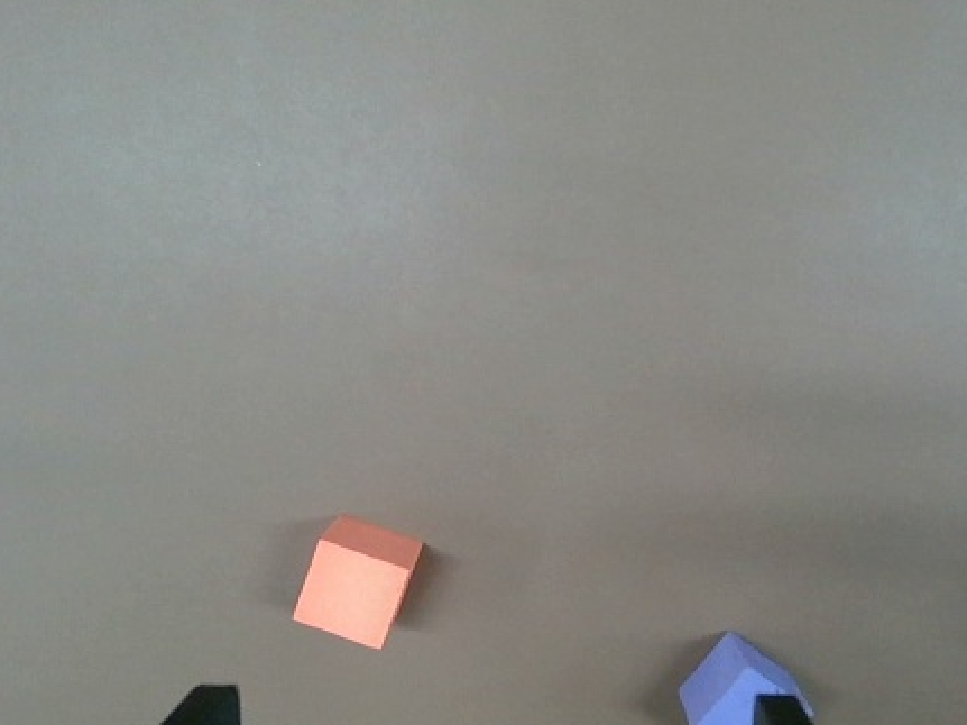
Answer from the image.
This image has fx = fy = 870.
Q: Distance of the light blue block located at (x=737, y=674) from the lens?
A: Around 23.0 in.
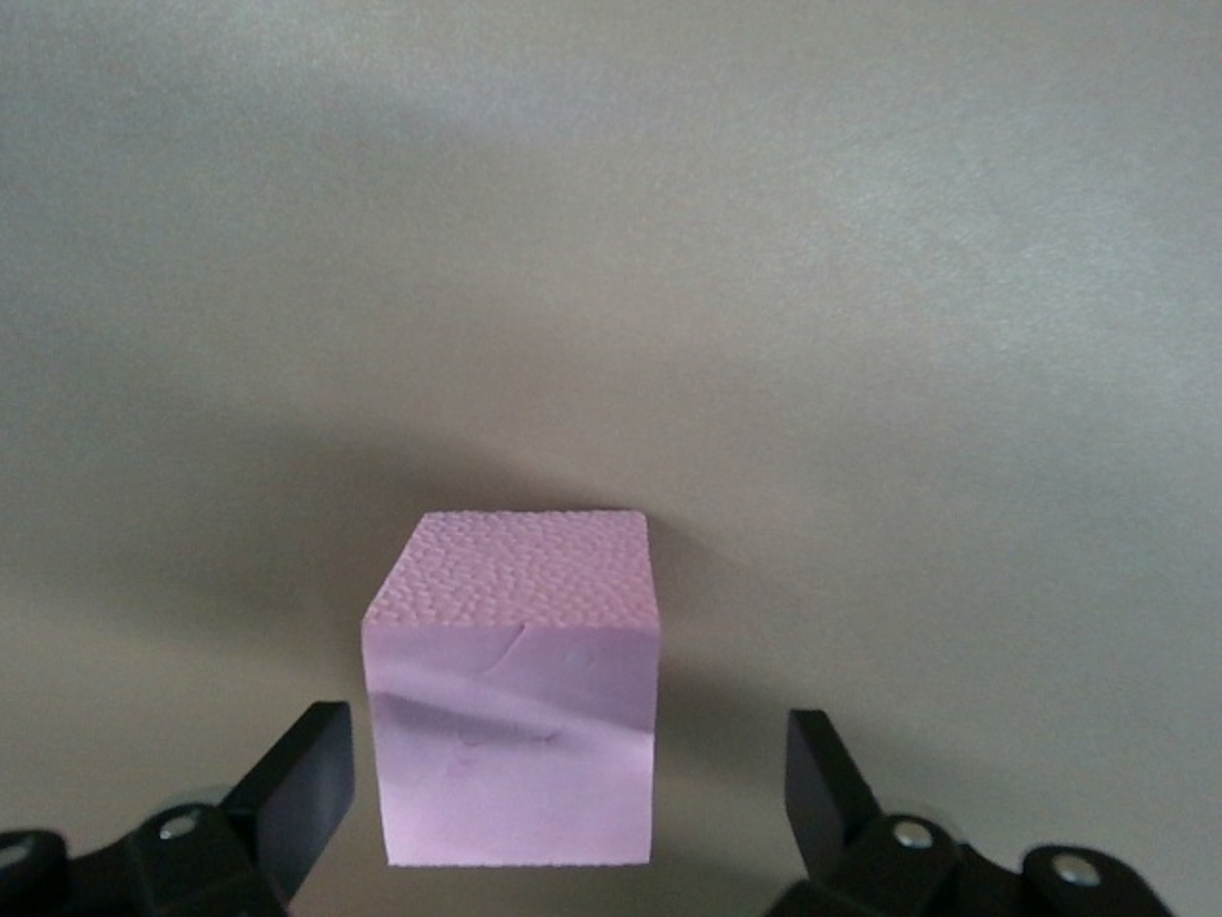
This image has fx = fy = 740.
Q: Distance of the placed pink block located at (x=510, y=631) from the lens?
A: Around 5.6 in.
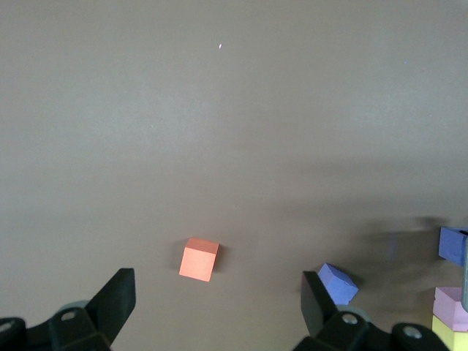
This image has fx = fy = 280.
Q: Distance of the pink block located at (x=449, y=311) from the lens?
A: Around 22.2 in.
